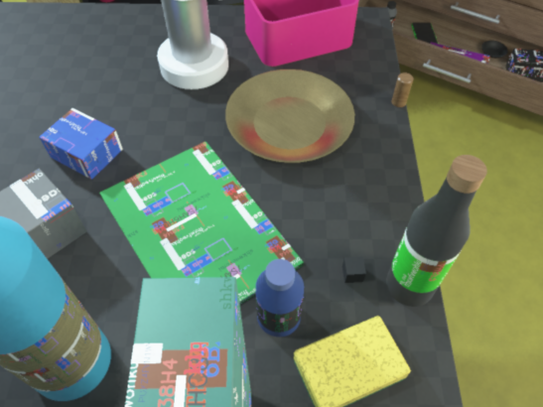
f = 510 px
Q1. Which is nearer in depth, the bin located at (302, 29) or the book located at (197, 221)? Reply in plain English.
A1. It looks like the book is nearer.

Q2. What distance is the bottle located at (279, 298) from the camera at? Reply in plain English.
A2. The depth is 20.6in.

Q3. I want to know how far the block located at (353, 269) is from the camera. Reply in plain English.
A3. It's roughly 24.3in from the lens.

